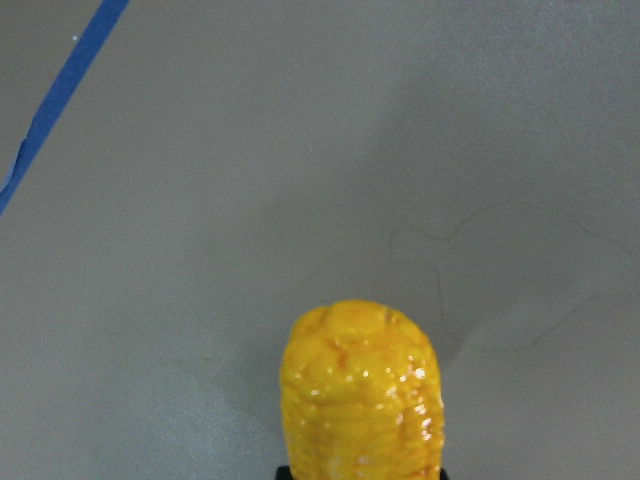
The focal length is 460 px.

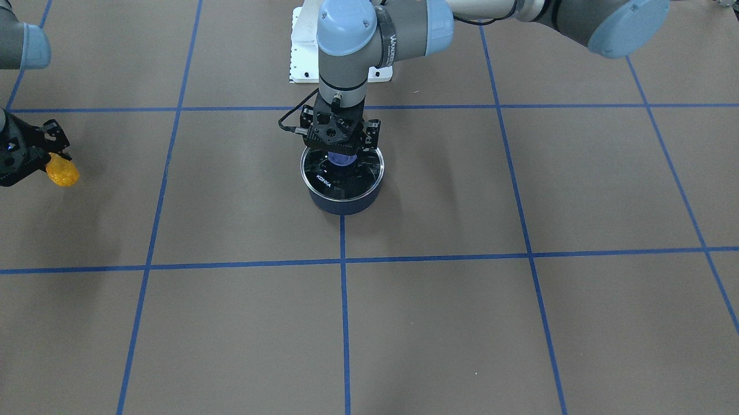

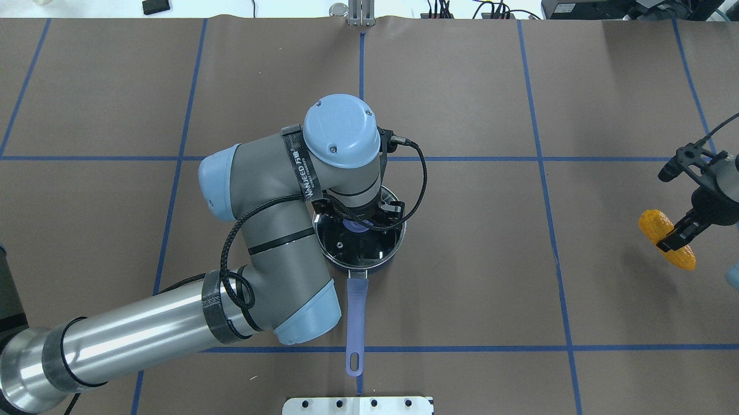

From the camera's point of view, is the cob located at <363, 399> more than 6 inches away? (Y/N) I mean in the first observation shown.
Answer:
N
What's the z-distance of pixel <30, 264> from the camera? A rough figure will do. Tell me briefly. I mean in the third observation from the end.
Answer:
Pixel <30, 264> appears at a camera distance of 9 inches.
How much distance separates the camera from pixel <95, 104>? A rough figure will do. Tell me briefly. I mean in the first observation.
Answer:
In camera coordinates, pixel <95, 104> has a depth of 8 inches.
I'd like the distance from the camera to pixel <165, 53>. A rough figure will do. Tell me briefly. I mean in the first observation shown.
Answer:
Pixel <165, 53> lies at roughly 8 inches from the camera.
